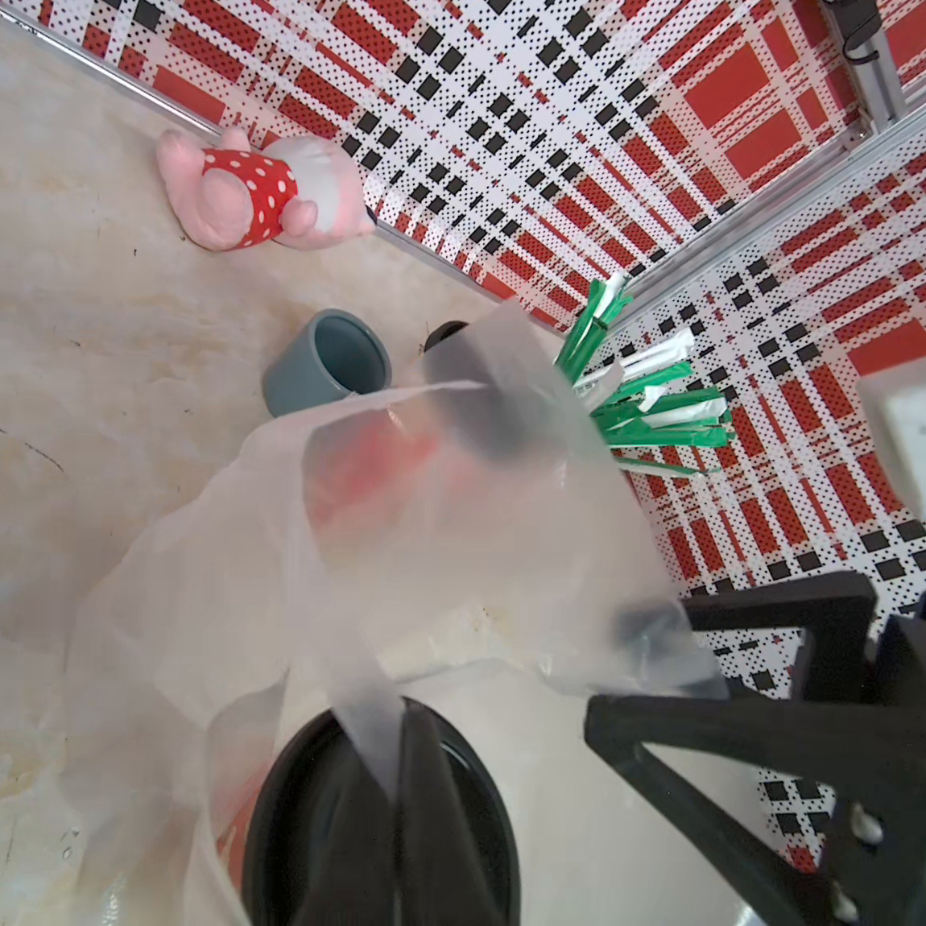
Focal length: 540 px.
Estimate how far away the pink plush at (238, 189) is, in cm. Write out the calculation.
Actual span ~ 16.5 cm
Opposite edges: (167, 189), (361, 189)
Span in the image = 361 - 167 = 194 px
Depth = focal length * actual span / span in the image = 540 * 16.5 / 194 = 45.9 cm
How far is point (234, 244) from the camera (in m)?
0.43
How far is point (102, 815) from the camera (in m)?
0.26
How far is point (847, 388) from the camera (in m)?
0.65
